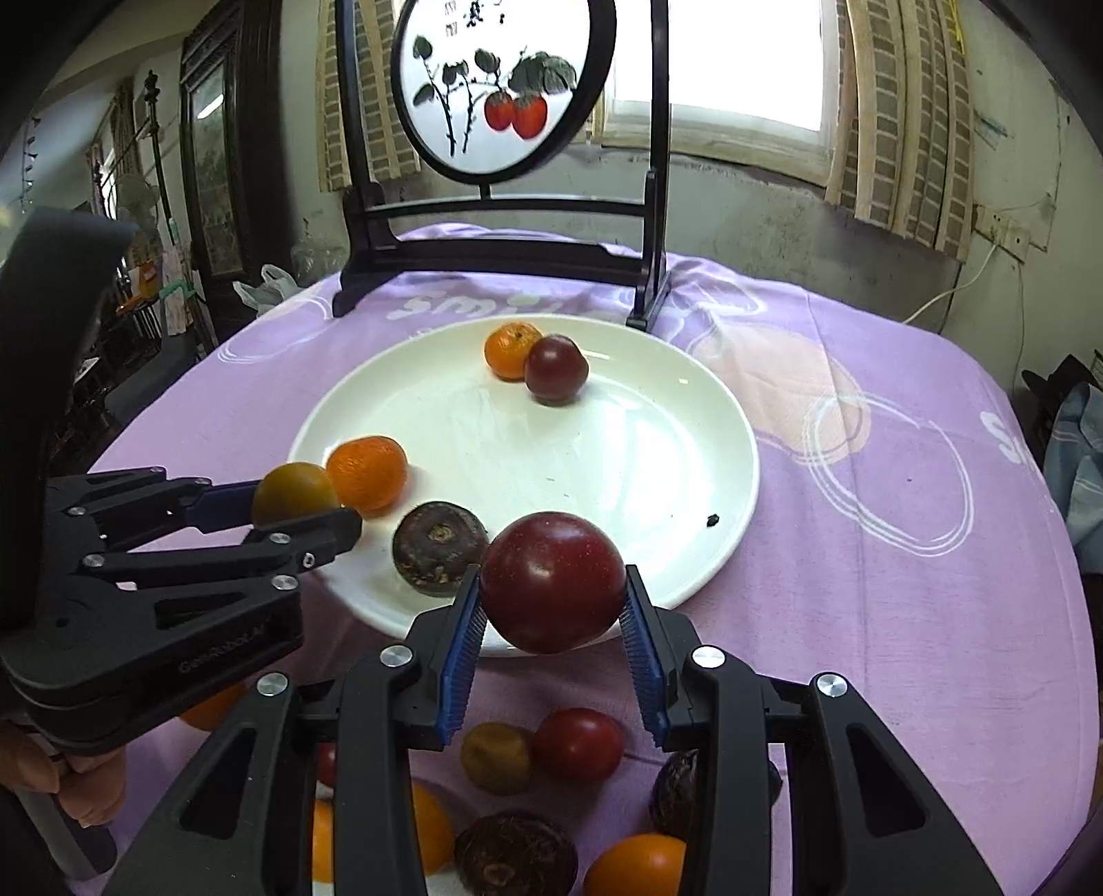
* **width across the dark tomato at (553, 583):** 3.4 centimeters.
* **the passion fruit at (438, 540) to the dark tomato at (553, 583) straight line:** 9.4 centimeters.
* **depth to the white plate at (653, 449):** 23.9 centimeters.
